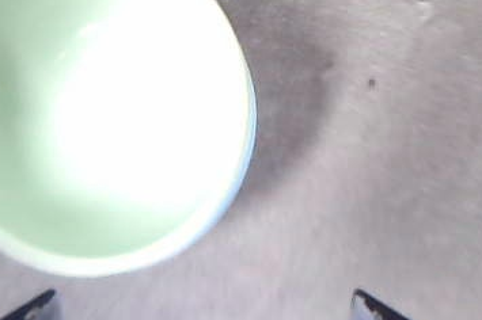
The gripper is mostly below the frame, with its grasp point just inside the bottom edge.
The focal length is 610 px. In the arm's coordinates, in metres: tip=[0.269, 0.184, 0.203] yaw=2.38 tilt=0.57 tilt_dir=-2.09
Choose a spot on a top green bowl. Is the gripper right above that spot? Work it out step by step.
Top green bowl: pixel (90, 107)
Where the gripper would land: (258, 301)
Error right in the image ≈ -0.090 m
Error up in the image ≈ 0.103 m
Image right, in the arm's axes = (cos(yaw), sin(yaw)) = (cos(2.38), sin(2.38)) = (-0.724, 0.690)
Image up, in the arm's axes = (-sin(yaw), cos(yaw)) = (-0.690, -0.724)
Move = error right × image right + error up × image up = -0.090 × (-0.724, 0.690) + 0.103 × (-0.690, -0.724) = (-0.006, -0.137) m
New position = tip + move = (0.269, 0.184) + (-0.006, -0.137) = (0.263, 0.047) m
Distance to move = √((-0.006)² + (-0.137)²) = 0.137 m
Lined up (within 0.02 m)? 0.137 ≥ 0.02, so no
